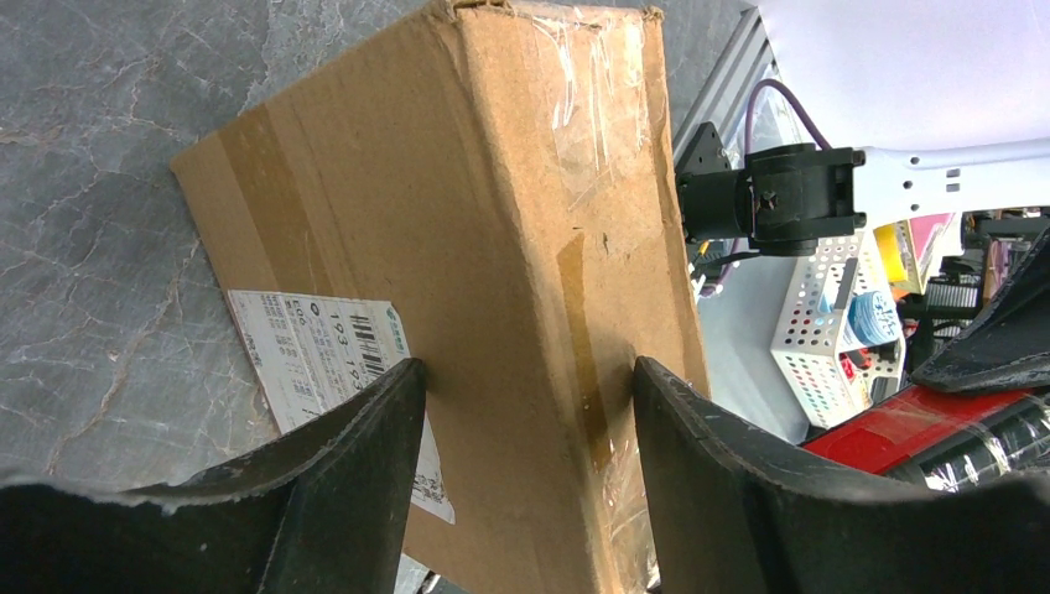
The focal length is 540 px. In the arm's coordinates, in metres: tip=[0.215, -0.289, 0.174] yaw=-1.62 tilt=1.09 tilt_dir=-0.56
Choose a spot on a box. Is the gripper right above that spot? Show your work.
Box: pixel (431, 201)
Where the gripper would land: (526, 365)
Error right in the picture: about -0.039 m
Error up in the picture: about 0.039 m
Picture right, in the arm's axes = (cos(yaw), sin(yaw)) = (cos(-1.62), sin(-1.62)) = (-0.049, -0.999)
Picture up, in the arm's axes = (-sin(yaw), cos(yaw)) = (0.999, -0.049)
Move = error right * picture right + error up * picture up = -0.039 * (-0.049, -0.999) + 0.039 * (0.999, -0.049) = (0.041, 0.037) m
Goal = tip + move = (0.215, -0.289) + (0.041, 0.037) = (0.256, -0.252) m
Distance to move = sqrt(0.041^2 + 0.037^2) = 0.055 m
Lined up (within 0.02 m)? 0.055 >= 0.02, so no
